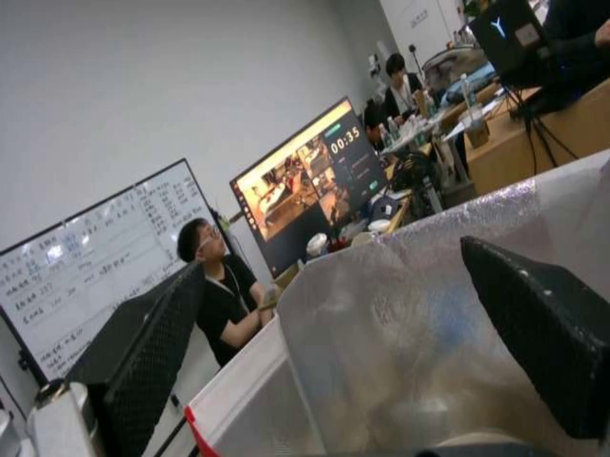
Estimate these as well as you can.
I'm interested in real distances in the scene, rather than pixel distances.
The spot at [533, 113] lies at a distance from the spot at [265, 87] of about 10ft.
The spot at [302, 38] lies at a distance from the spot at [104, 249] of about 12ft.
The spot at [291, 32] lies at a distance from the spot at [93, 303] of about 12ft.
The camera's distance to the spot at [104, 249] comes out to 7ft.
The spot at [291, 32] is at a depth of 14ft.
